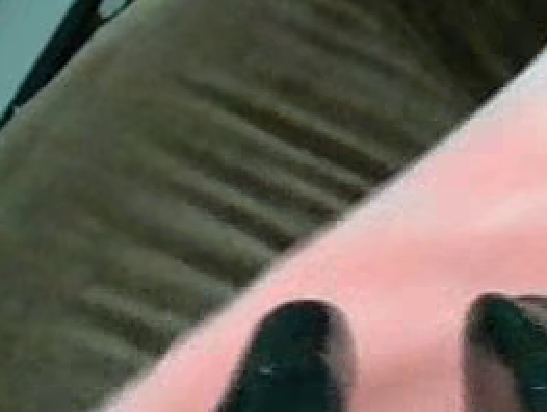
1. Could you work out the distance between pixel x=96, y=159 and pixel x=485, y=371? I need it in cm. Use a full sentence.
A string stretched from pixel x=96, y=159 to pixel x=485, y=371 would measure 52.1 centimeters.
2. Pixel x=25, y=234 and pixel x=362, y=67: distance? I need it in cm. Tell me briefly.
Between pixel x=25, y=234 and pixel x=362, y=67, the distance is 25.5 centimeters.
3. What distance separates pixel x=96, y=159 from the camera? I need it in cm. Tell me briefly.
The scene depth at pixel x=96, y=159 is 58.7 centimeters.
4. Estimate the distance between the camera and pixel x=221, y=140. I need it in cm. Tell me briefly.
The photo places pixel x=221, y=140 at a depth of 59.0 centimeters.
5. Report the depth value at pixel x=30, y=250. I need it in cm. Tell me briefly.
Pixel x=30, y=250 sits 55.7 centimeters from the camera.
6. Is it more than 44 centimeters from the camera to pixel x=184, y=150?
yes
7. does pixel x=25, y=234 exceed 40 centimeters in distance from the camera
yes
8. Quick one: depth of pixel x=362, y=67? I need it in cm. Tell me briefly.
Measured from the camera, pixel x=362, y=67 is 61.2 centimeters away.
